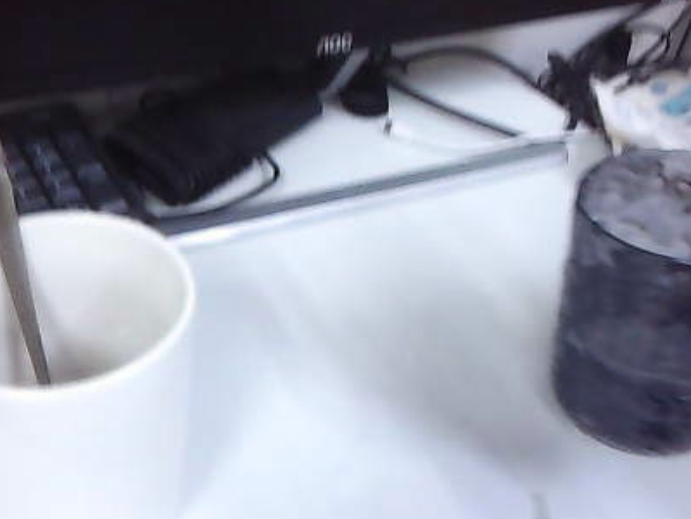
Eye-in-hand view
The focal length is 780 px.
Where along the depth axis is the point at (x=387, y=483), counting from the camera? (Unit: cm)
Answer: 34.9 centimeters
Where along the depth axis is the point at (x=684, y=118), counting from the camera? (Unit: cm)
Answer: 68.2 centimeters
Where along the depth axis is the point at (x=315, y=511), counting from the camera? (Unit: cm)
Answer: 33.4 centimeters
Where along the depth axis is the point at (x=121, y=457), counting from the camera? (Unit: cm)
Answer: 24.8 centimeters
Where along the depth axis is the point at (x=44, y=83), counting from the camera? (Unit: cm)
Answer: 40.1 centimeters
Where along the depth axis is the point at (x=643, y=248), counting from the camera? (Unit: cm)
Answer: 27.4 centimeters
